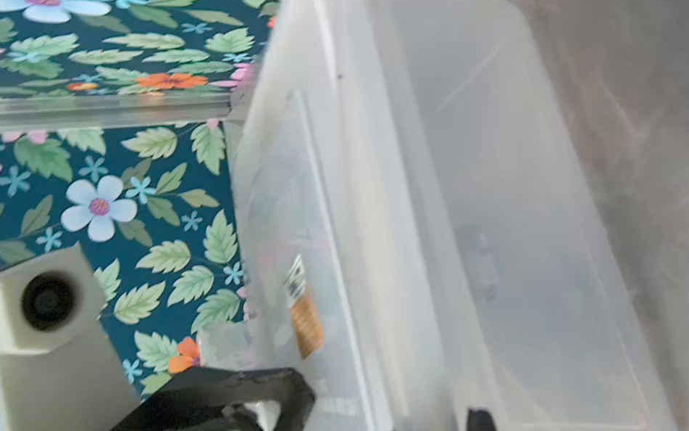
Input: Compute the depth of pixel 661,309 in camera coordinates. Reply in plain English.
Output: Maybe 0.131 m.
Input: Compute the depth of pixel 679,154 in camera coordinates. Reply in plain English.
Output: Maybe 0.119 m.
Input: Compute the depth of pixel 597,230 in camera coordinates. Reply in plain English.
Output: Maybe 0.146 m.
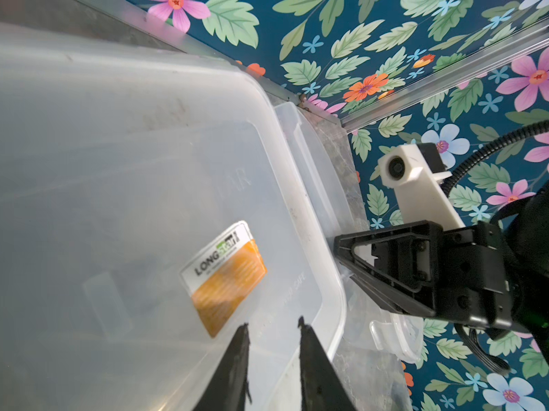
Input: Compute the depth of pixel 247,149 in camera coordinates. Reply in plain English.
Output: Maybe 0.193 m.
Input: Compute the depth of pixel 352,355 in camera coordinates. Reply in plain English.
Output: Maybe 0.310 m.
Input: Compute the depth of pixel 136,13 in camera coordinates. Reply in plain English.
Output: Maybe 0.166 m.
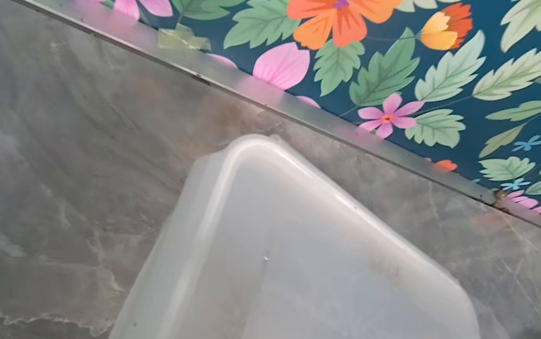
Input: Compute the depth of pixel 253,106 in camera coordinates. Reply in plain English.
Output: Maybe 0.283 m.
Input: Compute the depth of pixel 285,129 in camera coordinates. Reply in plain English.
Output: Maybe 0.292 m.
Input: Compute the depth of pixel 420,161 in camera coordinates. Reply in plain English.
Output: Maybe 0.398 m.
